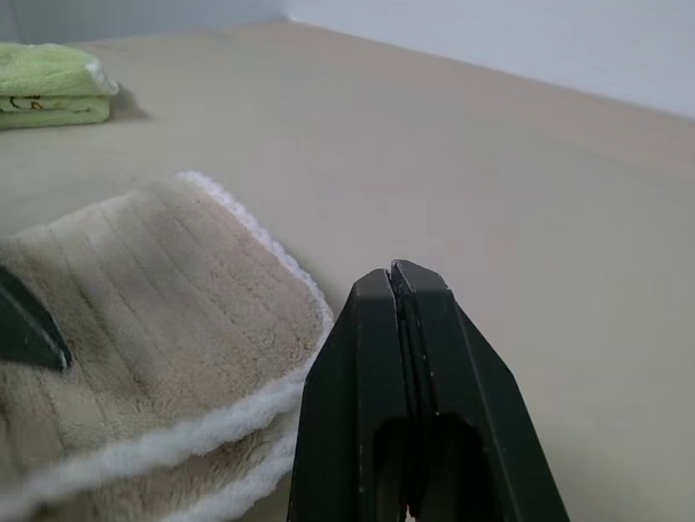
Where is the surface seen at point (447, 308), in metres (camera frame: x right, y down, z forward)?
(0.016, 0.008, 0.074)

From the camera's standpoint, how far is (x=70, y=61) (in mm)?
441

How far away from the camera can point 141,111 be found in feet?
1.47

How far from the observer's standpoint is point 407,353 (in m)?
0.07

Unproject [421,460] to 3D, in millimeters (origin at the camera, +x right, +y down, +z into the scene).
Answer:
(10, 28, 63)

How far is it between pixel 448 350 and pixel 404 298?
1.4 cm

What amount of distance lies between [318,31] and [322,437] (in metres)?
0.89

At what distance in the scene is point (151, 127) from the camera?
416 mm

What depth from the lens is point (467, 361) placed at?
0.07 m

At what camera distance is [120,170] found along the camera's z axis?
334mm

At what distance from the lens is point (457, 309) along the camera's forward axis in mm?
74

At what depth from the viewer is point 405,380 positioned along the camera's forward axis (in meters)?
0.06

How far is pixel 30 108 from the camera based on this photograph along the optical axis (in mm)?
398

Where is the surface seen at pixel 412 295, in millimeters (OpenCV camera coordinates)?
(11, 6, 77)

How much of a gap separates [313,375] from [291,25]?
92.6 centimetres
